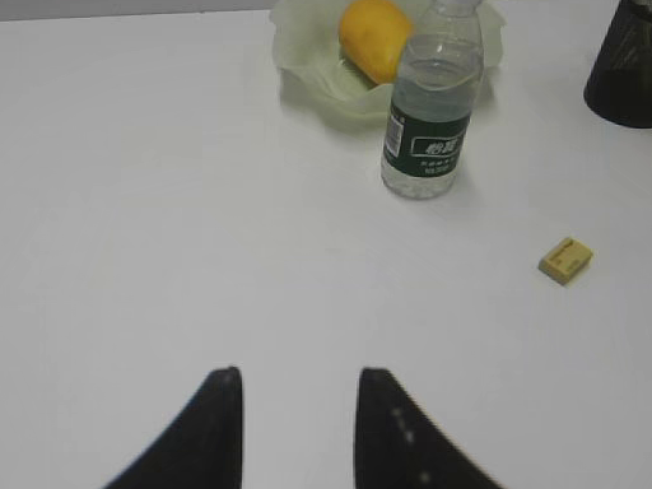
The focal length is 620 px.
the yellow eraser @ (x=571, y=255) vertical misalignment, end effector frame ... Down by 0.09 m.
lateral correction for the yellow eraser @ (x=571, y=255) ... Right.
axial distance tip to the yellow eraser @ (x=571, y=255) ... 0.31 m.
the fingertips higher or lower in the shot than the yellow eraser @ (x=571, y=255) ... Lower.
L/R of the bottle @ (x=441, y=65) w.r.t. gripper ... Right.
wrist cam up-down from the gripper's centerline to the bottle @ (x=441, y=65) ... Up by 0.04 m.
